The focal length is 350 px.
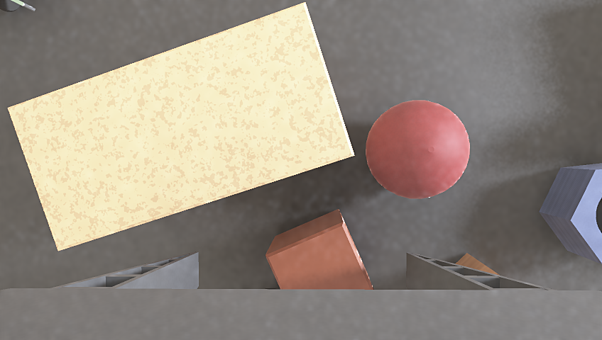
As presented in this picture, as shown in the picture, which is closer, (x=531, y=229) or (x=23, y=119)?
(x=23, y=119)

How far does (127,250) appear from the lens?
0.561ft

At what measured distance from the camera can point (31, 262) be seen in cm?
17.4

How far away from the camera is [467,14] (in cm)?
15.7

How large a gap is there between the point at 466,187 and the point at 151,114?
136mm

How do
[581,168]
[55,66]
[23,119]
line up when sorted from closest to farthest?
[23,119] → [581,168] → [55,66]

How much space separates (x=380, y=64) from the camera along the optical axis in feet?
0.525

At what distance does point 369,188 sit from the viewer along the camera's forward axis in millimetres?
163

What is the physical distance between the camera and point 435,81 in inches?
6.27

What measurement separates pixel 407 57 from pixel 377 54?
0.014 m

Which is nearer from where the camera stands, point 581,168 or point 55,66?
point 581,168

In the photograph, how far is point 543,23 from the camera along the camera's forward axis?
15.6 centimetres

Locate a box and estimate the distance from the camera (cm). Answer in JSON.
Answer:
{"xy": [182, 128], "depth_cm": 10.3}

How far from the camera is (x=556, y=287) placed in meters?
0.161

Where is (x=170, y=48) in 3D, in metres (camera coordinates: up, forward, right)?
(0.058, 0.165, -0.062)

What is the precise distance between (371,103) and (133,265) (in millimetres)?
139

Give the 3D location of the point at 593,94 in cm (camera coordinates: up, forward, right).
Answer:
(3.4, 15.6, 13.1)

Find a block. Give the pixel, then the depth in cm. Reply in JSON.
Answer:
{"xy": [318, 256], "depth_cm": 13.3}

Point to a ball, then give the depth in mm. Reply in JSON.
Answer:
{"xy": [417, 149], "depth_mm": 123}
